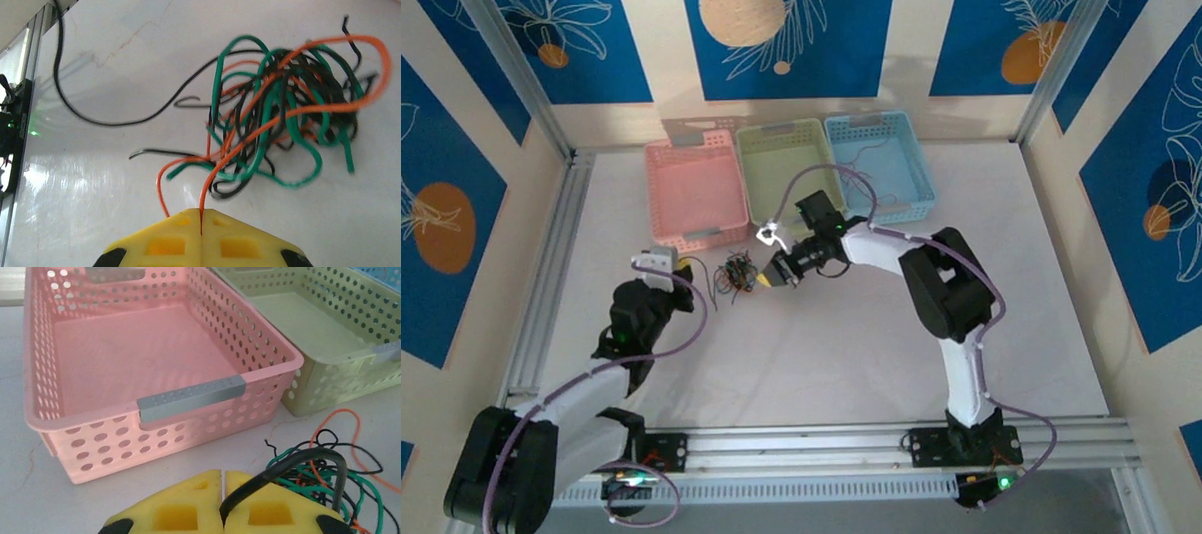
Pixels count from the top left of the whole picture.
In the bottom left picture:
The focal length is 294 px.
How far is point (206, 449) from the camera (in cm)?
26.9
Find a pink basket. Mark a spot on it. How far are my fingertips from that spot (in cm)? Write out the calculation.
Where the fingertips would meet: pixel (225, 485), depth ~ 9.4 cm
Pink basket: pixel (131, 348), depth ~ 37.2 cm
Forward = object depth - fingertip depth = 37.2 - 9.4 = 27.8 cm
Right of the fingertips ~ -11.5 cm
Down from the fingertips ~ -7.2 cm
Total distance = sqrt(forward**2 + right**2 + down**2) = sqrt(27.8**2 + (-11.5)**2 + (-7.2)**2) = 30.9 cm
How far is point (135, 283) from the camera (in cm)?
42.2
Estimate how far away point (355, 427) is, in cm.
30.6
